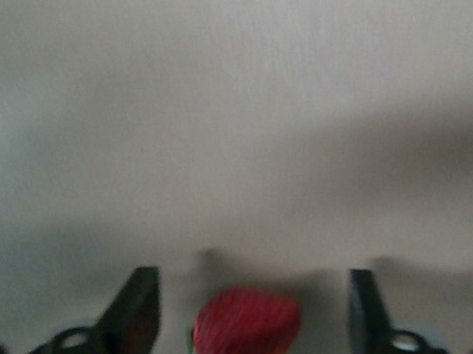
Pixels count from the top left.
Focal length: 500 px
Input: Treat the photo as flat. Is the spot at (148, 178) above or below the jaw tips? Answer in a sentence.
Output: In the photo, the spot at (148, 178) is above the jaw tips.
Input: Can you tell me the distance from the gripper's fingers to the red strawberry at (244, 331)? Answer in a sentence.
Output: From the end effector fingertips to the red strawberry at (244, 331) it is 0.6 in.
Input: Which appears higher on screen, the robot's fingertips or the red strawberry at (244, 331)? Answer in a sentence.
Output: In the photo, the robot's fingertips appear higher than the red strawberry at (244, 331).
